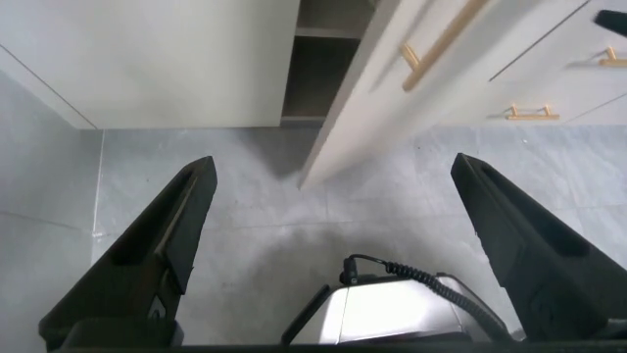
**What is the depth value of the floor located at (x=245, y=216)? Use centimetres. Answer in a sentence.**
Relative to the camera, the floor located at (x=245, y=216) sits at a depth of 82.1 cm.

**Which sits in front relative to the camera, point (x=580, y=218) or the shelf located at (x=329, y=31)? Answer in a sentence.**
Between point (x=580, y=218) and the shelf located at (x=329, y=31), the one that comes first in depth is the shelf located at (x=329, y=31).

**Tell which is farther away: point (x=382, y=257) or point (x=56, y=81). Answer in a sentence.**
For point (x=382, y=257) versus point (x=56, y=81), the deeper object is point (x=382, y=257).

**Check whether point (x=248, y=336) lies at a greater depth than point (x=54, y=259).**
Yes.

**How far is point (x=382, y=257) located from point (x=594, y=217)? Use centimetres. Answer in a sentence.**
The actual distance between point (x=382, y=257) and point (x=594, y=217) is close to 71.3 cm.

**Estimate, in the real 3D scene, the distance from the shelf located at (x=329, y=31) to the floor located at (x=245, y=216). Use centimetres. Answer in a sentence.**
The Euclidean distance from the shelf located at (x=329, y=31) to the floor located at (x=245, y=216) measures 49.7 cm.

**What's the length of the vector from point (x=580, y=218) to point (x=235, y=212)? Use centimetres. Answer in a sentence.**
Point (x=580, y=218) and point (x=235, y=212) are 103.8 cm apart.

